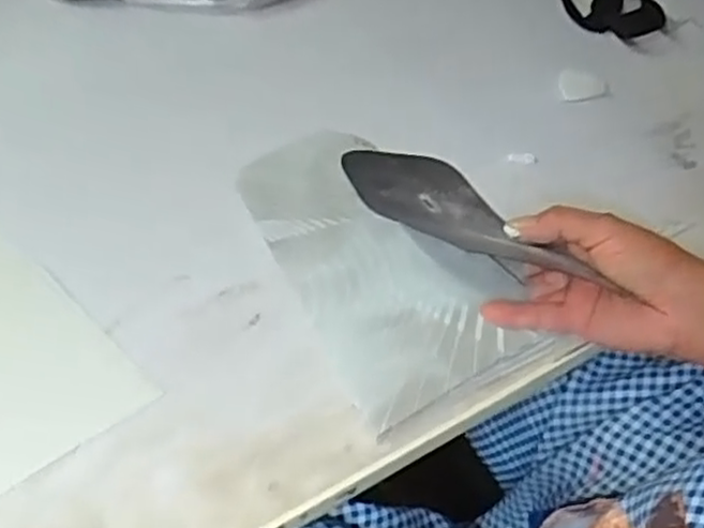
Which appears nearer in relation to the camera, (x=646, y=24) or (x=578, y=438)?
(x=578, y=438)

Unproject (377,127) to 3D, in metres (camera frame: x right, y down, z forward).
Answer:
(0.034, -0.161, 0.936)

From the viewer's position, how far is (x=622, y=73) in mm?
635

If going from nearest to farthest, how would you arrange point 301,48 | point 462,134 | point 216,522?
point 216,522 < point 301,48 < point 462,134

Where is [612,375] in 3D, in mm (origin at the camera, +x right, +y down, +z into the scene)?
(183, 79, 518)

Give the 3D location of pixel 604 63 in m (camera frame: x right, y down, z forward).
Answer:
(0.215, -0.169, 0.641)

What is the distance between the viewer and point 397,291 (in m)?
0.51

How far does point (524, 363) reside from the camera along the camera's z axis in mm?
469

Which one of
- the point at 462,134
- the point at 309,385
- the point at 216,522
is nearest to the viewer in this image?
the point at 216,522

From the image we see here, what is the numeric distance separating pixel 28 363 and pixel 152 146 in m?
0.38

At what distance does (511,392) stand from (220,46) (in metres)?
0.47

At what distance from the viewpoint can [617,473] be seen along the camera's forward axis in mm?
485

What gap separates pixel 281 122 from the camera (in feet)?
2.86

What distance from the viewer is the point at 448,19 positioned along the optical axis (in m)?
0.87

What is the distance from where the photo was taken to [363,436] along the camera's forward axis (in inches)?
17.63

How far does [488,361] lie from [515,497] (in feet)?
0.57

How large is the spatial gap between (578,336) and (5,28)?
23.17 inches

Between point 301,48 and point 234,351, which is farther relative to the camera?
point 301,48

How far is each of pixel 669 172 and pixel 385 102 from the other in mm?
416

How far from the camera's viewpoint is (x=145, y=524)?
422 millimetres

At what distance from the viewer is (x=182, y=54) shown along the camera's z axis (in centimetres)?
76.6

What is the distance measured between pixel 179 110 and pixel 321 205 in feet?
1.07
